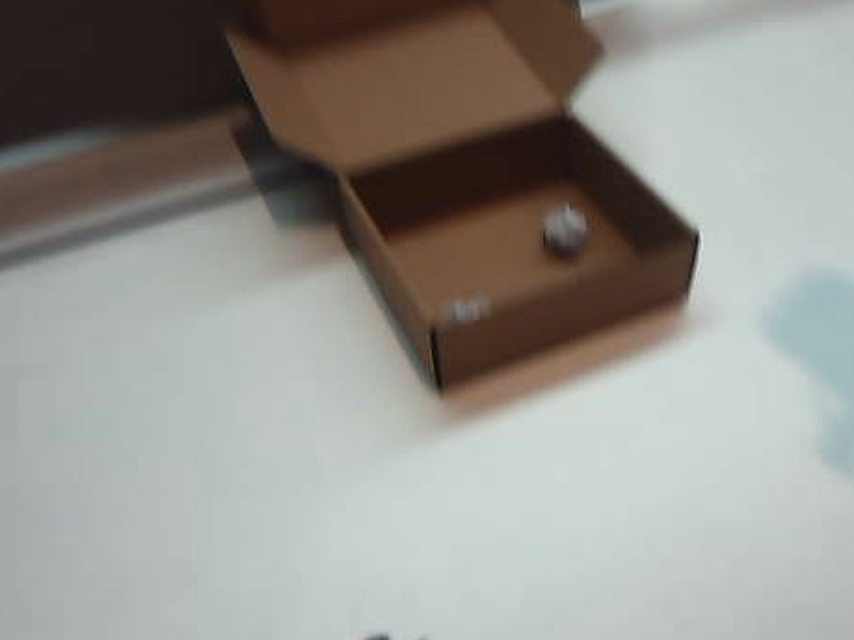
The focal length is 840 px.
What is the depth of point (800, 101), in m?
0.815
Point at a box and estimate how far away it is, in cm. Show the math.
Pixel: (421, 64)
Opposite edges: (340, 201), (583, 75)
Span in the image = √((583 − 340)² + (201 − 75)²) = 274 px
Physical span ≈ 23.3 cm
Distance = focal length × physical span ÷ span in the image = 840 × 23.3 ÷ 274 = 71.4 cm
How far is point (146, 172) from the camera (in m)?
0.764
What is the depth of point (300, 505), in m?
0.518
